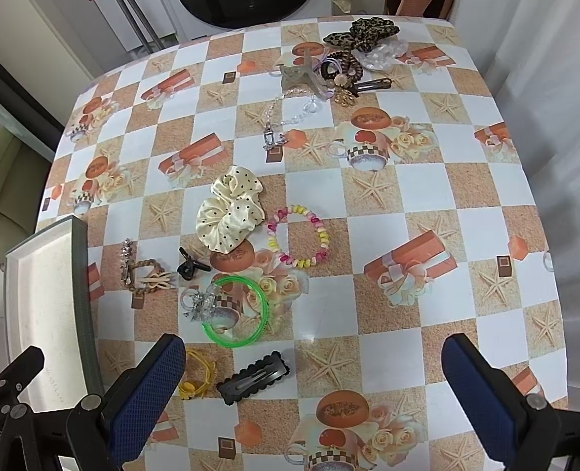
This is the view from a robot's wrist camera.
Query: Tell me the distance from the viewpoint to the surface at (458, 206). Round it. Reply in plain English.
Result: Looking through the camera, the surface at (458, 206) is about 32 centimetres away.
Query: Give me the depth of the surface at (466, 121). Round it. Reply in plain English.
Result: The camera is separated from the surface at (466, 121) by 36 centimetres.
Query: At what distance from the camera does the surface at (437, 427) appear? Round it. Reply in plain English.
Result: The depth of the surface at (437, 427) is 24 centimetres.
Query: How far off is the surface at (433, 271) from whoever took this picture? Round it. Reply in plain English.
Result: The camera is separated from the surface at (433, 271) by 30 centimetres.
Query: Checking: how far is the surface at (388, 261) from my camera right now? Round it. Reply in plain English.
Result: The surface at (388, 261) appears at a camera distance of 31 centimetres.
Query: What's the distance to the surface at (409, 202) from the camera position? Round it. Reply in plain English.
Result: The depth of the surface at (409, 202) is 33 centimetres.
